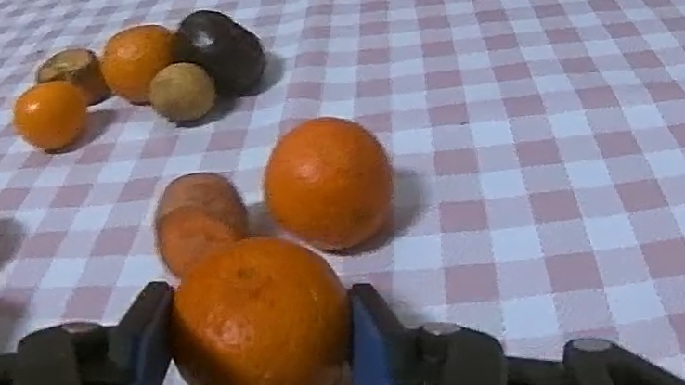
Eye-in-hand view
Does the dark fruit @ (208,39) miss out on being the less distant of it and the round orange @ (259,327) from the lens? yes
Which of the dark fruit @ (208,39) or the round orange @ (259,327) could a straight wire from the camera reach using the shorter length? the round orange
If the dark fruit @ (208,39) were pushed a little toward the left edge of the frame, would it get farther from the centre? yes
Would the dark fruit @ (208,39) have a smaller row number than the round orange @ (259,327) in an image array where row 0 is the top? yes
Would a gripper nudging the dark fruit @ (208,39) straight to the image's closest side edge push it right or left? left
